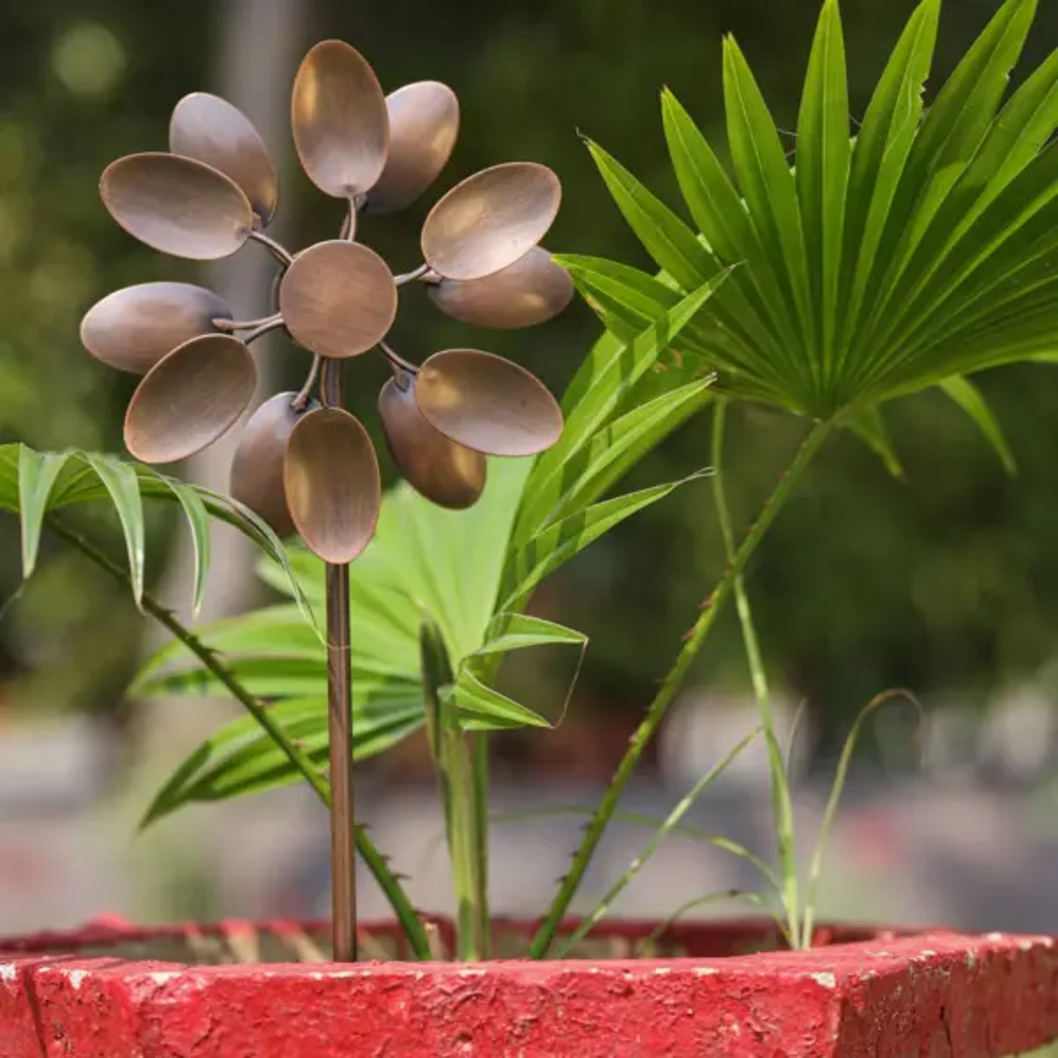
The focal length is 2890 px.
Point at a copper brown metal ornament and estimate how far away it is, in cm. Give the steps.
Position in the image: (335, 330)
Opposite edges: (314, 48), (350, 958)
Apparent span = √((350 − 314)² + (958 − 48)²) = 911 px
Physical span ≈ 30.4 cm
Distance = focal length × physical span / apparent span = 2890 × 30.4 / 911 = 96.4 cm
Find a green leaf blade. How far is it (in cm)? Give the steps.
Position in the image: (126, 512)
Opposite edges: (111, 457), (141, 603)
Apparent span = √((141 − 111)² + (603 − 457)²) = 149 px
Physical span ≈ 4.3 cm
Distance = focal length × physical span / apparent span = 2890 × 4.3 / 149 = 83.4 cm
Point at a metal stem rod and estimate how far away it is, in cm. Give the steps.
Position in the image: (337, 730)
Opposite edges: (332, 360), (342, 958)
Apparent span = √((342 − 332)² + (958 − 360)²) = 598 px
Physical span ≈ 19.4 cm
Distance = focal length × physical span / apparent span = 2890 × 19.4 / 598 = 93.8 cm
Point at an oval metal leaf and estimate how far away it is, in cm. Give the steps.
Position in the image: (339, 120)
Opposite edges: (328, 41), (350, 196)
Apparent span = √((350 − 328)² + (196 − 41)²) = 157 px
Physical span ≈ 5.4 cm
Distance = focal length × physical span / apparent span = 2890 × 5.4 / 157 = 99.4 cm
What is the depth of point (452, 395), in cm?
95.9
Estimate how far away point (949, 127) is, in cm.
96.9
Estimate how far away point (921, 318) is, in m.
0.994
